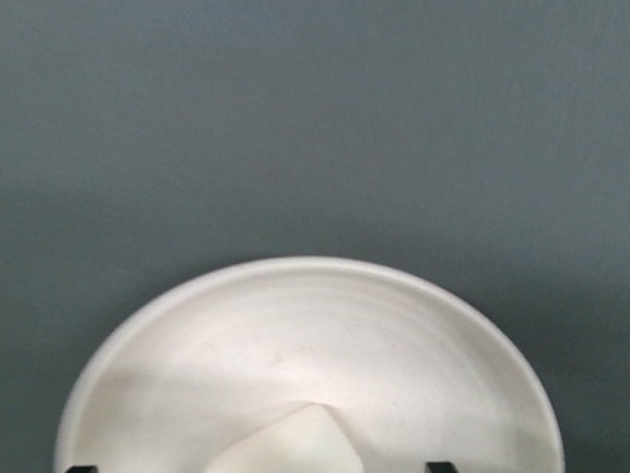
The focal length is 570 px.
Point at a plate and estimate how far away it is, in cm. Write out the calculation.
Pixel: (264, 339)
Edge pixels: (57, 444), (560, 444)
Size in pixels = 560 - 57 = 503 px
Real size ≈ 20.3 cm
Distance = focal length × real size / size in pixels = 570 × 20.3 / 503 = 23.0 cm
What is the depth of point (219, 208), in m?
0.227
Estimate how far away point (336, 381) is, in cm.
23.8
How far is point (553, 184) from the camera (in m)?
0.218
